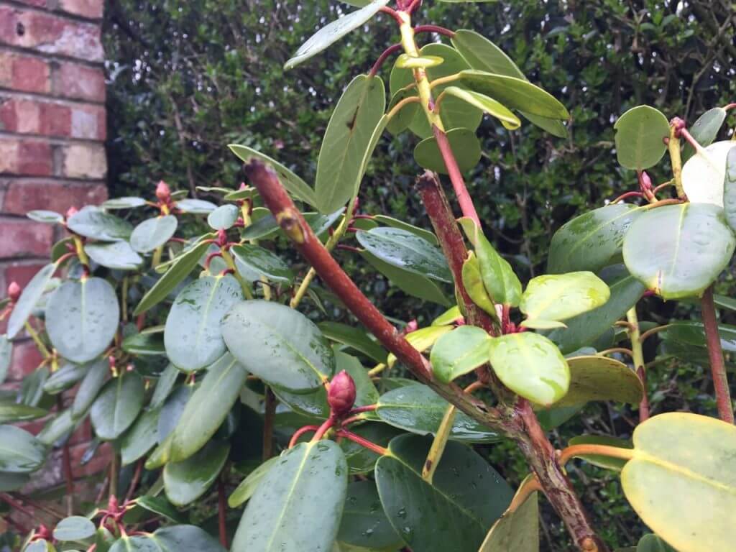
Can you tell me whether the red flower bud at (341, 394) or the red brick at (79, 82) is closer to the camera?
The red flower bud is the nearer one.
Find the distance between the reddish stem at (456, 176) and the camera.
It's roughly 0.492 m from the lens.
Pixel (137, 443) further away than pixel (580, 71)? (Y/N)
N.
What's the depth of pixel (236, 338) in this frame?
That's 0.524 m.
